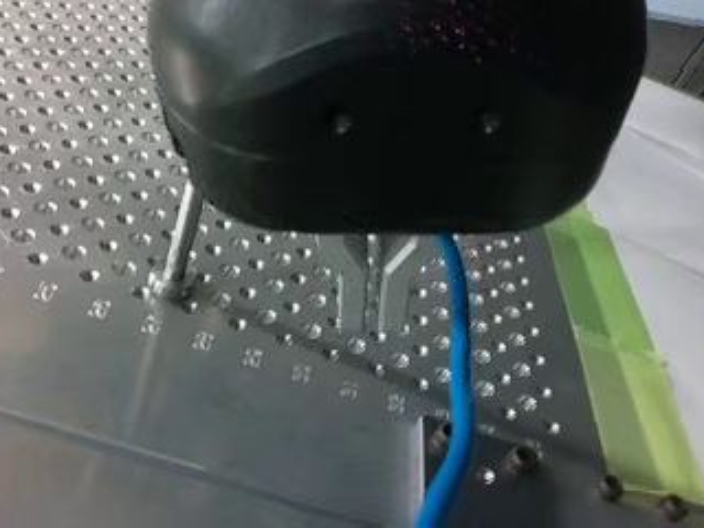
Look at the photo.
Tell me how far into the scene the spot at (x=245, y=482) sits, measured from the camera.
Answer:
214 mm
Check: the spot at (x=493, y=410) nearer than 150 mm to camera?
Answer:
no
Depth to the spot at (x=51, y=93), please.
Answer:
340 mm
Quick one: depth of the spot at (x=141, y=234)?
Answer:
285 mm
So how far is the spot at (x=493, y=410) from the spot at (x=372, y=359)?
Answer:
55 mm
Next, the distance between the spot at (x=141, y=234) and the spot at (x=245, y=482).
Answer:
123 mm
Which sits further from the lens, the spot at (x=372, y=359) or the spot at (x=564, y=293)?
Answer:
the spot at (x=564, y=293)
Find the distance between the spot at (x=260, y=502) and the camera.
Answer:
211 mm
